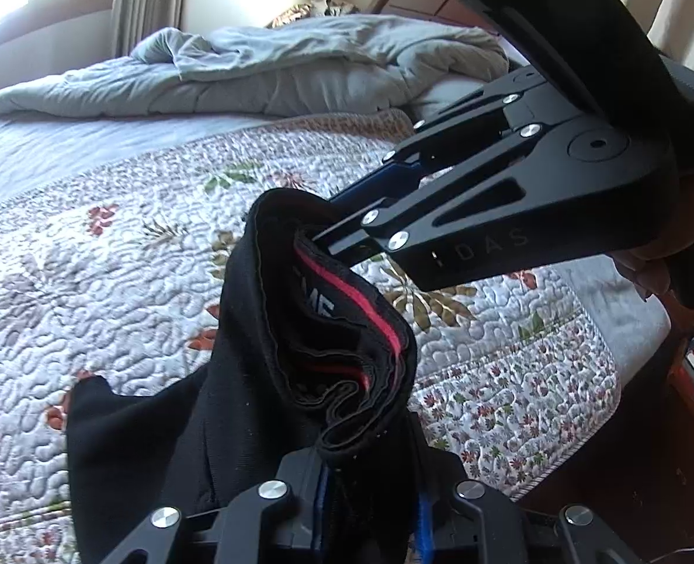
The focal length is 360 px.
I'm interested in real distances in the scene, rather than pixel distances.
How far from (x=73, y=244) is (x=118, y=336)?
206mm

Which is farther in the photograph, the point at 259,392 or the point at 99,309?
the point at 99,309

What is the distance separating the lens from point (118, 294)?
0.348 metres

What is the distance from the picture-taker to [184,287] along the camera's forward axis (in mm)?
370

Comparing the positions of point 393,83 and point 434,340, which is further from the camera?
point 393,83

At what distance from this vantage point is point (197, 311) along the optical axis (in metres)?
0.351

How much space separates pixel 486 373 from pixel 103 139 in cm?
93.4

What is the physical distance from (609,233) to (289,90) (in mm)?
827

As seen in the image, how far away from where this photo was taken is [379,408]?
9.2 cm

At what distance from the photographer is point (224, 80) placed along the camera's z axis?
74.6 centimetres

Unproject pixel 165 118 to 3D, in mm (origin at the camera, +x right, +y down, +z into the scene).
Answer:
(-467, -435, 774)

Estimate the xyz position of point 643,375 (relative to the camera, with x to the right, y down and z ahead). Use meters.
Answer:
(0.611, 0.170, 0.535)

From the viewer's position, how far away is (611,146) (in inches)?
2.50

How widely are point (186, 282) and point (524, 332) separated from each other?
42.0 cm

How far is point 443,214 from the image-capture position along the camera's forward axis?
9.6 centimetres

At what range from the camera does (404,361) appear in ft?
0.322

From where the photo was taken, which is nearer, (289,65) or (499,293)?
(499,293)

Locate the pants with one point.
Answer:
(278,353)
